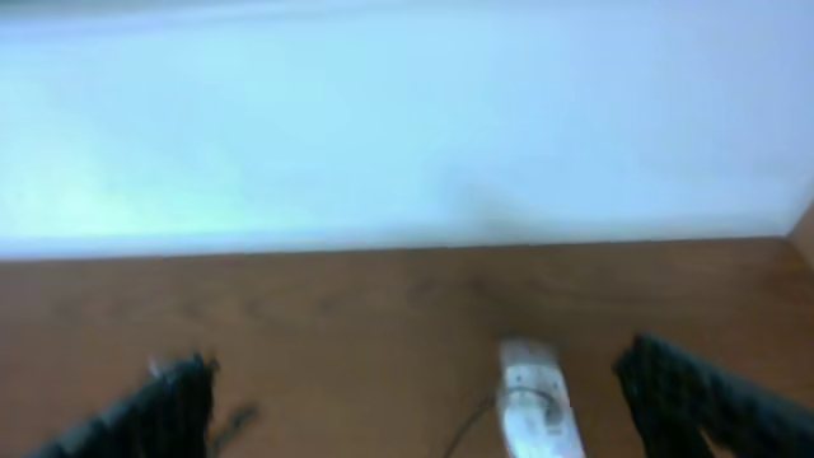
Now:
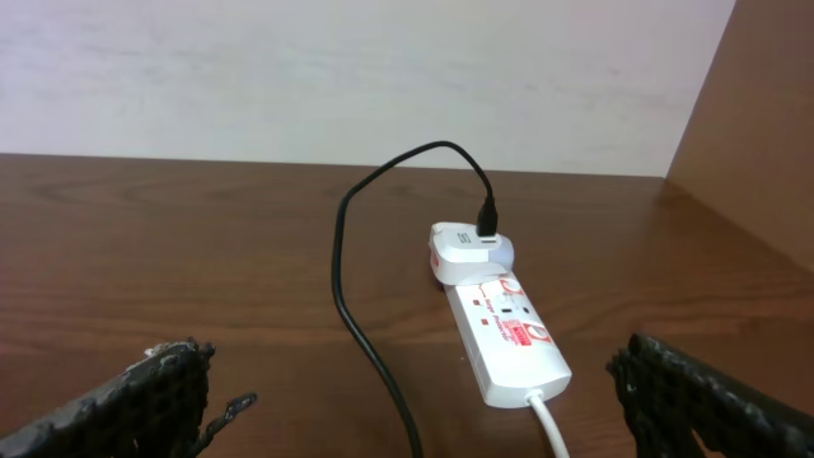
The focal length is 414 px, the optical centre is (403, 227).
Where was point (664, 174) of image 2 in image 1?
[785, 232]
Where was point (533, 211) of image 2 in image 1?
[613, 313]
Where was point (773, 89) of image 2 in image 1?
out of view
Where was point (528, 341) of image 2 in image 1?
out of view
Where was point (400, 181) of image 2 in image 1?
[479, 269]
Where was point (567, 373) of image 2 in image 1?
out of view
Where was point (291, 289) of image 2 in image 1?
[388, 438]
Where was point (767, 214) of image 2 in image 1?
out of view
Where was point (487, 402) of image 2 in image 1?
out of view
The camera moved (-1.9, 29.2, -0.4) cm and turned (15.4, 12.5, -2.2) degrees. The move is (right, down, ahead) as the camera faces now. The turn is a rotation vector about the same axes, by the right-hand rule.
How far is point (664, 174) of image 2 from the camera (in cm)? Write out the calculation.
In image 1: (785, 232)
Lens distortion: small
Corrected for the turn = (785, 232) rotated by (-15.4, -12.5, 2.2) degrees = (653, 349)
Shift in y = 349 - 174 = 175 px
Pixels from centre = 349 - 227 = 122 px
Depth = (focal length · move down - pixels from centre · move ahead) / shift = (414 · 29.2 - 122 · (-0.4)) / 175 = (12088.8 - (-48.8)) / 175 = 12137.6 / 175 = 69.4 cm
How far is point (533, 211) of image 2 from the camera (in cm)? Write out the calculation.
In image 1: (613, 313)
Lens distortion: small
Corrected for the turn = (613, 313) rotated by (-15.4, -12.5, 2.2) degrees = (518, 433)
Shift in y = 433 - 211 = 222 px
Pixels from centre = 433 - 227 = 206 px
Depth = (focal length · move down - pixels from centre · move ahead) / shift = (414 · 29.2 - 206 · (-0.4)) / 222 = (12088.8 - (-82.4)) / 222 = 12171.2 / 222 = 54.8 cm
